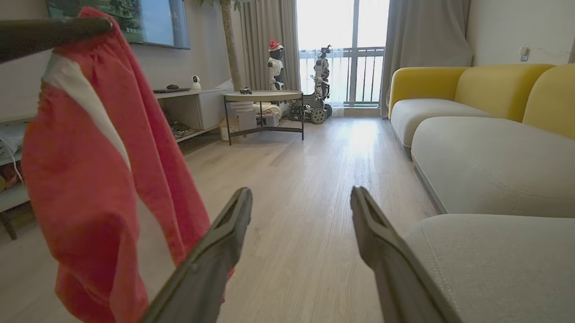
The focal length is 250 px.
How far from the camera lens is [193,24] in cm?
282.2

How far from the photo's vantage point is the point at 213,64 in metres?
3.10

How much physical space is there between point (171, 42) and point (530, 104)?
291.7 centimetres

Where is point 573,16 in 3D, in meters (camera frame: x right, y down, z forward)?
(1.821, -0.927, 1.384)

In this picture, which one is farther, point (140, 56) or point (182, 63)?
point (182, 63)

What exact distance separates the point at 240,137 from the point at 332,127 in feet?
3.77

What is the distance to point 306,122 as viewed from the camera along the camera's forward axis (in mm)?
3471

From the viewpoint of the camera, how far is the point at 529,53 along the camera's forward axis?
1.81m

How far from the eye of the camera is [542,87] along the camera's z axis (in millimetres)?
1235

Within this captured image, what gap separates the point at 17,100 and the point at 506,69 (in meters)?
3.01

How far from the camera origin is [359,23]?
11.836 feet

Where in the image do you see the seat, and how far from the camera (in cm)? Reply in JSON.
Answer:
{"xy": [521, 265], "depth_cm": 32.9}

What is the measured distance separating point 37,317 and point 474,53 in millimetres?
4018

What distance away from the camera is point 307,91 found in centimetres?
382.0

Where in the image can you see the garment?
[94,200]

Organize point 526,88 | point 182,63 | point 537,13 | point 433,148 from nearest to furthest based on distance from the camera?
point 433,148 < point 526,88 < point 537,13 < point 182,63

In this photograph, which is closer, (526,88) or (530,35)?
(526,88)

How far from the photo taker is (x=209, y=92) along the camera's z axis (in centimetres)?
234.6

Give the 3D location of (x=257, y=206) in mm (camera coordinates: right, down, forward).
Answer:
(-151, 229, 1289)
